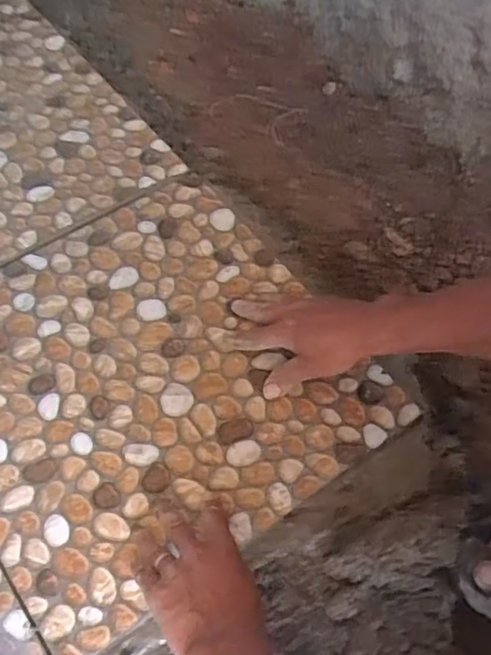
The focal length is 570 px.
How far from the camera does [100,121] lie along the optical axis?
764 millimetres

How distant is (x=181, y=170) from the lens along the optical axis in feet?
2.381

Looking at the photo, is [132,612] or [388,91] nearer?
[132,612]

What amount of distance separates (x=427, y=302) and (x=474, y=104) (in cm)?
40.6

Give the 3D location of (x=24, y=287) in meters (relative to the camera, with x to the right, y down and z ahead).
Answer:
(-0.240, -0.042, 0.614)

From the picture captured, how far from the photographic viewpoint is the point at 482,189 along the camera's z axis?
76.7 cm

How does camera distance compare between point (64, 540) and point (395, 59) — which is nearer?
point (64, 540)

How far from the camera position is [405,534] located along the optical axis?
46.0 cm

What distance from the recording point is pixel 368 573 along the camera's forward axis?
0.458m

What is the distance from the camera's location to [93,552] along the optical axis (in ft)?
1.526

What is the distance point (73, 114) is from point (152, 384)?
41.8cm

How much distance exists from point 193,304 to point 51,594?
31.7 centimetres

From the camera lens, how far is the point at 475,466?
560mm

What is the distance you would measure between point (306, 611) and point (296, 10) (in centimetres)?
85.0

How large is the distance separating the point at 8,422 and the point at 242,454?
226 millimetres

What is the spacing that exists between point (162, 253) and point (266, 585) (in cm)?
37.1

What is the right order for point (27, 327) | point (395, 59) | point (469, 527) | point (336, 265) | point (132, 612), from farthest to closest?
point (395, 59)
point (336, 265)
point (27, 327)
point (469, 527)
point (132, 612)

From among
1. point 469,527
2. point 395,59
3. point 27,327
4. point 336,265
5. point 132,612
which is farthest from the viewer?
point 395,59

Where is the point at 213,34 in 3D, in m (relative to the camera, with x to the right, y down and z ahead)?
(-0.051, -0.451, 0.947)

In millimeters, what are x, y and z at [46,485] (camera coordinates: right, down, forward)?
(-181, 143, 494)

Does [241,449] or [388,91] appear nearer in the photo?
[241,449]

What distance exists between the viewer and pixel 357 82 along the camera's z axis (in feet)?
2.851

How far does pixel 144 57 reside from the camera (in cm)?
89.4
